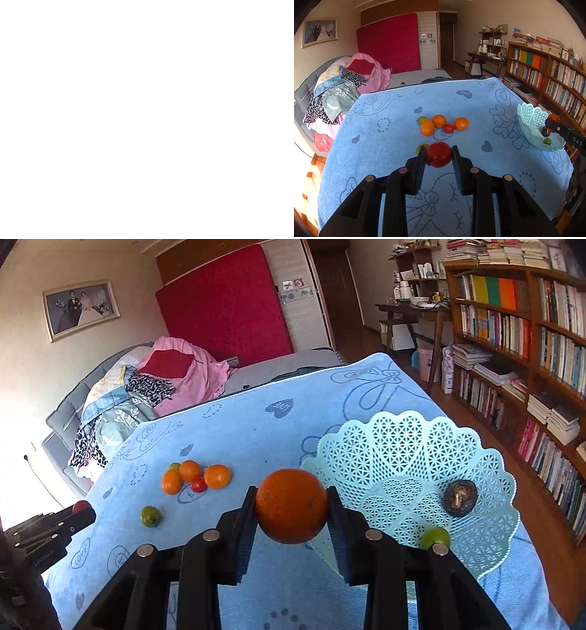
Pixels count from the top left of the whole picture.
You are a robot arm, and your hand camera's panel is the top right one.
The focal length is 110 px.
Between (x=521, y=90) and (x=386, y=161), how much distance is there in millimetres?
1879

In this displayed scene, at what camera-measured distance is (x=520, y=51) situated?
114.2cm

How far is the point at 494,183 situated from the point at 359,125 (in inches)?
16.07

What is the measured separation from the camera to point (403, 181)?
0.222ft

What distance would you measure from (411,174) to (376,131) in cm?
28.9

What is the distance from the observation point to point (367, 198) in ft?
0.139

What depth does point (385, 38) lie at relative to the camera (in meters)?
2.130

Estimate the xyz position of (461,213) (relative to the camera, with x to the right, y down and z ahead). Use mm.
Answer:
(42, 172, 151)

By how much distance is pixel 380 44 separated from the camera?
7.201 ft

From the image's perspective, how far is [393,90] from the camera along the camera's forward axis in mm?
522

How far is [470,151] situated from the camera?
0.846 feet

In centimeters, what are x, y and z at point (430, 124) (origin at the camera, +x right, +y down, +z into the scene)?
(-2.2, 1.0, 29.1)

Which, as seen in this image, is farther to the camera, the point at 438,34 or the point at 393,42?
the point at 438,34

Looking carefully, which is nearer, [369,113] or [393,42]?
[369,113]

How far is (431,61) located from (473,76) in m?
1.326

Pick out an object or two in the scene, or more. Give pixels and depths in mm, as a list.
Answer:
- blue towel (396,138): 286 mm
- green tomato (422,119): 315 mm
- small red tomato (449,128): 296 mm

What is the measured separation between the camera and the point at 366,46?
6.992 feet

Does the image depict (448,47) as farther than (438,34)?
Yes
